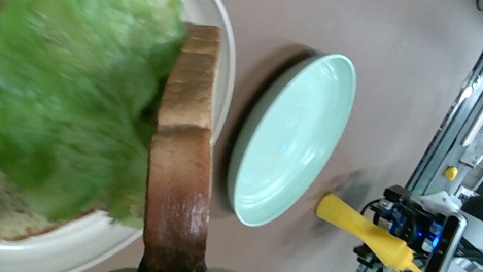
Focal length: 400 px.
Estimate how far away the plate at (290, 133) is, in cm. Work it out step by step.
Actual size ≈ 19.4 cm
Opposite edges: (238, 216), (340, 54)
Apparent size = √((340 - 238)² + (216 - 54)²) = 191 px
Distance = focal length × actual size / apparent size = 400 × 19.4 / 191 = 40.6 cm
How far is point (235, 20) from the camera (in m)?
0.298
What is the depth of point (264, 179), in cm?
45.0
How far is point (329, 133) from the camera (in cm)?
48.5
